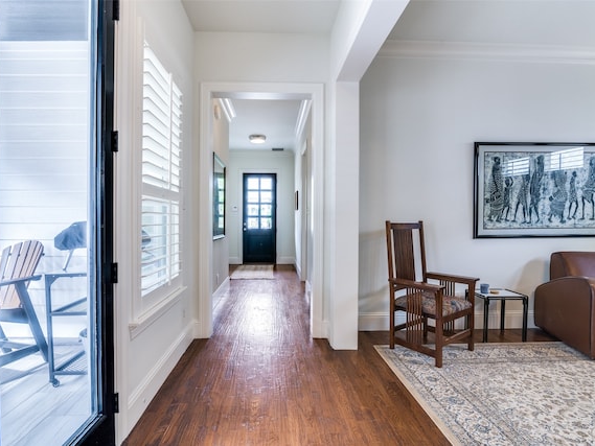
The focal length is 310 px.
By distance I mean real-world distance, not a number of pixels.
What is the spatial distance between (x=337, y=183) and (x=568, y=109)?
271 centimetres

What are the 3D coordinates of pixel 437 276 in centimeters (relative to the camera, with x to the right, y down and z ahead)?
(126, 48, 286)

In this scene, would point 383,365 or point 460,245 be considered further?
point 460,245

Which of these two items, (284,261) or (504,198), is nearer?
(504,198)

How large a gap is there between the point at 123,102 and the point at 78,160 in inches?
15.4

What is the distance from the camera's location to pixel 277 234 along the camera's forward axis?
7.80 m

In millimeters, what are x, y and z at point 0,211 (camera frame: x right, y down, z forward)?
(-977, -38, 994)

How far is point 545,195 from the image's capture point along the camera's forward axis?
3.32m

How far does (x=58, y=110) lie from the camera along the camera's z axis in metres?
1.27

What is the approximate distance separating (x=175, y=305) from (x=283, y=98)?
7.04 ft

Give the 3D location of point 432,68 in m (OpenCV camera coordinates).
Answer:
(1.38, -1.59, 3.24)

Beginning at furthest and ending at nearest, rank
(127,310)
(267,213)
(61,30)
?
(267,213) > (127,310) > (61,30)

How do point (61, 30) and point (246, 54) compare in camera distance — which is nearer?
point (61, 30)

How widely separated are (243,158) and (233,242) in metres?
2.10

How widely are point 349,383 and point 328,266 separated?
103cm

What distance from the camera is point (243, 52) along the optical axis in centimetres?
291

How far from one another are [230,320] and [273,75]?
2.57 metres

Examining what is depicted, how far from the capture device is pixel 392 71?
3203 mm

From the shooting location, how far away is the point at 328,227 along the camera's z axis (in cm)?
289

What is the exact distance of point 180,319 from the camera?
8.26 feet

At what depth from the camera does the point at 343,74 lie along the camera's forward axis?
2.56 metres

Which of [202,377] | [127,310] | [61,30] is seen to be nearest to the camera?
[61,30]

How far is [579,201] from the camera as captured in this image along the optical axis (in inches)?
132
